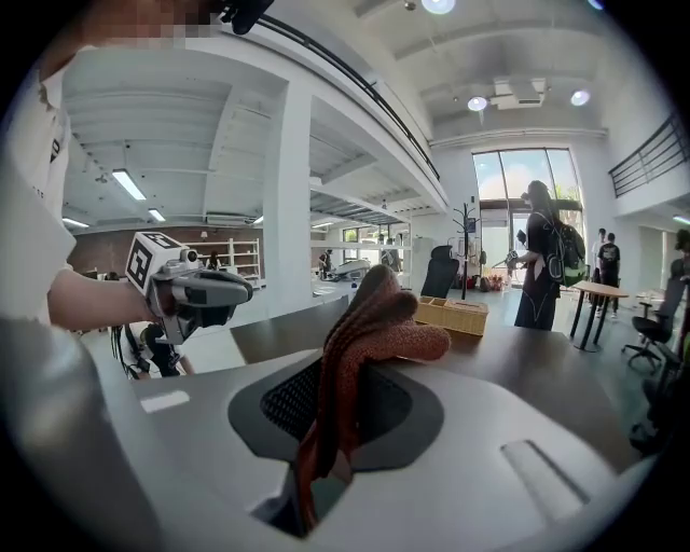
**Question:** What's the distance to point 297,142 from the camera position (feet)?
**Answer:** 3

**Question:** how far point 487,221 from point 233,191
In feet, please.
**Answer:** 24

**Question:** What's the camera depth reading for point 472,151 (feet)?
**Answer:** 13

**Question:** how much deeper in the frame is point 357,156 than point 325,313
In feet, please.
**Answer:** 5

